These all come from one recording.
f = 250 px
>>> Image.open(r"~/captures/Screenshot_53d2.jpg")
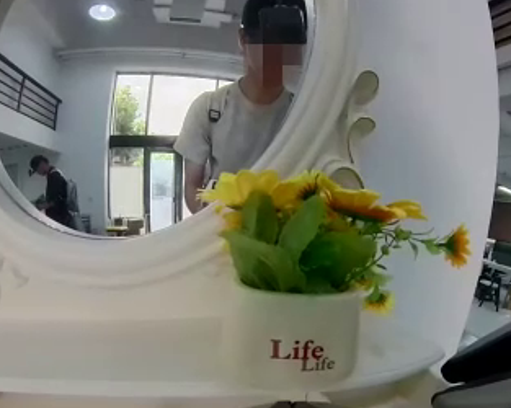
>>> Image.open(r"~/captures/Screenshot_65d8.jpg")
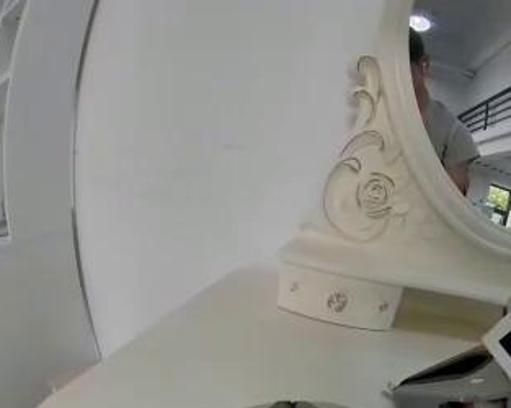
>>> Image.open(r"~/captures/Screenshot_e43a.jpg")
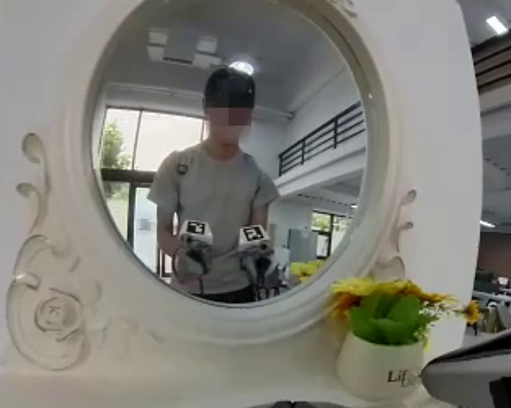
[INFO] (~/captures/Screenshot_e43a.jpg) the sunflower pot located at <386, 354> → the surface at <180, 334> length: 27.5 centimetres.
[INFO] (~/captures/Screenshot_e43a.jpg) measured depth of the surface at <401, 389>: 22.1 centimetres.
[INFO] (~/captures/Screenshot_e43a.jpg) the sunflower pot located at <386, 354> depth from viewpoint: 23.8 centimetres.
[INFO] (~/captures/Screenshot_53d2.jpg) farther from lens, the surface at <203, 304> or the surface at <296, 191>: The surface at <203, 304>.
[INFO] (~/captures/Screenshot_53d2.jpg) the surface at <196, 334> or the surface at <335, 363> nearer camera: The surface at <335, 363>.
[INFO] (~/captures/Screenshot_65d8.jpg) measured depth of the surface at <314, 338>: 26.5 centimetres.
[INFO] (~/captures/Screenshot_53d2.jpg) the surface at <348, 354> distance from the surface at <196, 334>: 16.2 centimetres.
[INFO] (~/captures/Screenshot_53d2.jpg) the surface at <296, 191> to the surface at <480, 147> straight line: 46.3 centimetres.
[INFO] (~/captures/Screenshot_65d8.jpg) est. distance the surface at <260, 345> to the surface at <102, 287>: 83.0 centimetres.
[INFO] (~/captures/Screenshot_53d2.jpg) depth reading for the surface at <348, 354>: 15.5 centimetres.
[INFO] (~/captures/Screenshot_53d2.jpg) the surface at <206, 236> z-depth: 26.0 centimetres.
